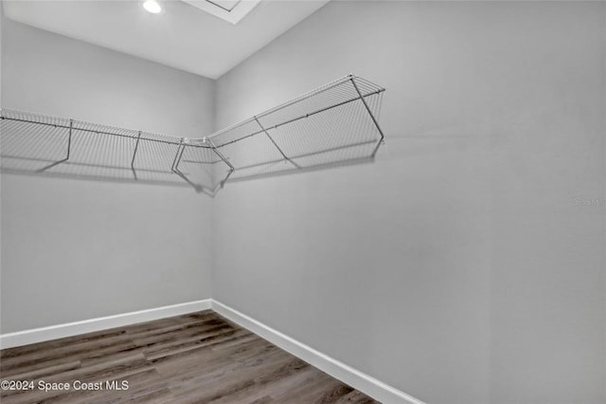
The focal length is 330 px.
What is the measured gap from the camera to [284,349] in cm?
235

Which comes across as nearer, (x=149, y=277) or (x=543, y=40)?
(x=543, y=40)

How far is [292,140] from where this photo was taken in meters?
2.38

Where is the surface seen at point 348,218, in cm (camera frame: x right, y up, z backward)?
(27, -10, -193)

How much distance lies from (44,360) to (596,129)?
315 centimetres

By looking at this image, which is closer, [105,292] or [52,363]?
[52,363]

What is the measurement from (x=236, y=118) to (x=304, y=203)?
1283mm

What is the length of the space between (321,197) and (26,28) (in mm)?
2547

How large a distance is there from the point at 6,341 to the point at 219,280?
5.16 feet

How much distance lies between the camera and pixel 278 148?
2.39 meters

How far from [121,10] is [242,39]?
2.79 feet

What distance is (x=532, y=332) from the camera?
1235 millimetres

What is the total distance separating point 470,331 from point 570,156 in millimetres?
790

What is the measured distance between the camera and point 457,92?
1479 mm

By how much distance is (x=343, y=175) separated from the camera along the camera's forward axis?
1978 mm

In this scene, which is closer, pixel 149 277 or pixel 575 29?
pixel 575 29

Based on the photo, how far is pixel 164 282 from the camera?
3.04 metres

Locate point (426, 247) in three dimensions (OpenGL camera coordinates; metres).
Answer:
(0.59, -0.22, -1.57)

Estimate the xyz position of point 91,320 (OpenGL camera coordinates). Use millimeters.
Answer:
(-1710, -953, -2643)

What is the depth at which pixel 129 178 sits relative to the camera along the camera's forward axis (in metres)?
2.87

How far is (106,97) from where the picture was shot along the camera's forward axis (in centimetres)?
277

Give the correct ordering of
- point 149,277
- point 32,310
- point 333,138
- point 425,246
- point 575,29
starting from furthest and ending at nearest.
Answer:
1. point 149,277
2. point 32,310
3. point 333,138
4. point 425,246
5. point 575,29

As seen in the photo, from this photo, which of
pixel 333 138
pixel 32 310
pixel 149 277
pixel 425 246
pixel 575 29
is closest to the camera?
pixel 575 29
